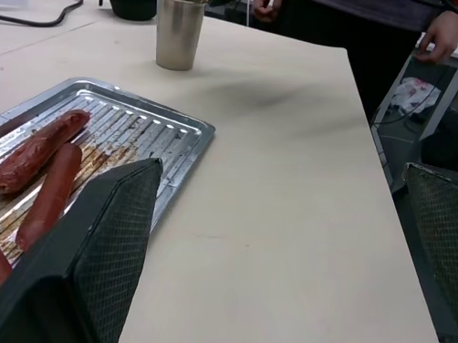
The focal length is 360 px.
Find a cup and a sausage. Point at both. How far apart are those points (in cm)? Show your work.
Cup: at (181, 16), depth ~ 41.8 cm
Sausage: at (15, 172), depth ~ 22.3 cm
Gap across the image ~ 18.3 cm
Depth gap = 41.8 - 22.3 = 19.5 cm
Total distance = sqrt(gap across the image**2 + depth gap**2) = sqrt(18.3**2 + 19.5**2) = 26.7 cm
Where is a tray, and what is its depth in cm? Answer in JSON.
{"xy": [130, 129], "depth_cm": 31.3}
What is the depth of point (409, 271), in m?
0.254
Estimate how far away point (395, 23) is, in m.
0.861
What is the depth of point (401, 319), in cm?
21.8
